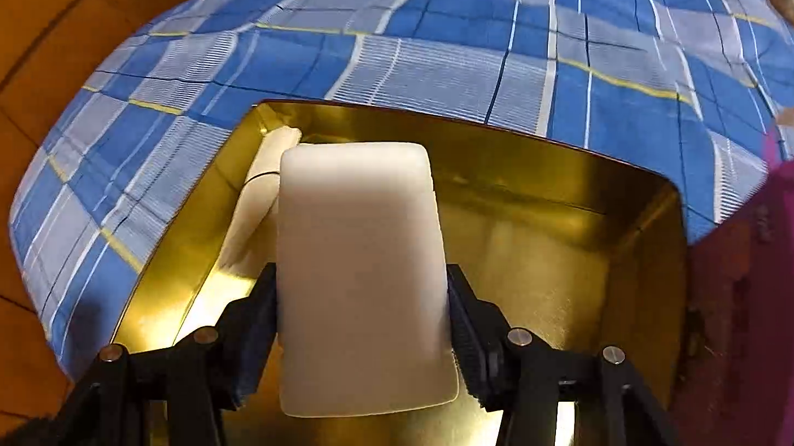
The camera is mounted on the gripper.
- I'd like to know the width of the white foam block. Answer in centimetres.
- Something like 5.4 cm.
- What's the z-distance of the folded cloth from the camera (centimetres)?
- About 20.9 cm from the camera.
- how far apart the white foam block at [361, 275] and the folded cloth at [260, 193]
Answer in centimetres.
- My estimate is 12.6 cm.
